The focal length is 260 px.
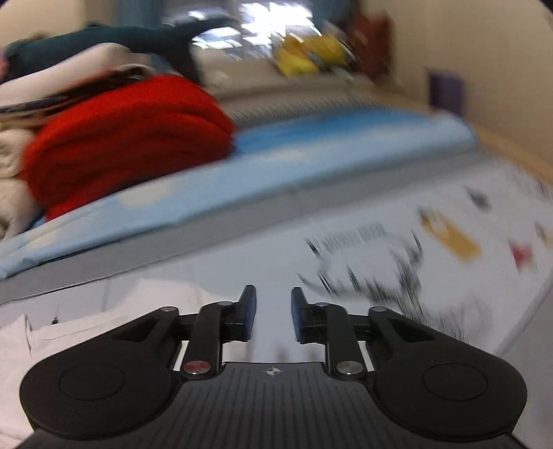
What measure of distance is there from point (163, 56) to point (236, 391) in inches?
32.15

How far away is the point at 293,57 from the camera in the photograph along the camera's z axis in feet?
3.38

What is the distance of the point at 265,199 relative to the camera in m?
0.47

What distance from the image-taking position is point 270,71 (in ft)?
5.21

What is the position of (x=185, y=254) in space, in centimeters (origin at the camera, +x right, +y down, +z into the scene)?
(-13.1, 3.2, 37.0)

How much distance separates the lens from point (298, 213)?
1.398 feet

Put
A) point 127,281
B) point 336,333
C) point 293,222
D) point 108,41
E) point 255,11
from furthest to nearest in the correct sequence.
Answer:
point 255,11, point 108,41, point 293,222, point 127,281, point 336,333

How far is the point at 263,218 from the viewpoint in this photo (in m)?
0.42

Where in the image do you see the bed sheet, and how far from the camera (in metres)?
[346, 213], 0.413 metres

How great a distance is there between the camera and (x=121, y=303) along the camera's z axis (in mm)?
296

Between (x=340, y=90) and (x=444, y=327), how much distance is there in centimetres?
117.1

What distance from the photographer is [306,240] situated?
36.9 centimetres

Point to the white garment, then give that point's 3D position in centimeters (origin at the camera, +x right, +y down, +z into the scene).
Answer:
(86, 331), at (-24.7, 13.0, 25.7)

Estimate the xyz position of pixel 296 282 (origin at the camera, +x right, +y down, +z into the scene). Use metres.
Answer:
(0.028, 0.060, 0.308)

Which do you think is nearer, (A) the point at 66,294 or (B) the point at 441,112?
(A) the point at 66,294

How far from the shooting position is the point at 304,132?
0.76 metres

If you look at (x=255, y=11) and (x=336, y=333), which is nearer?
(x=336, y=333)

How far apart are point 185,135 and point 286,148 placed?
250mm

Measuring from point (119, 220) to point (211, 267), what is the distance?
24.7 cm
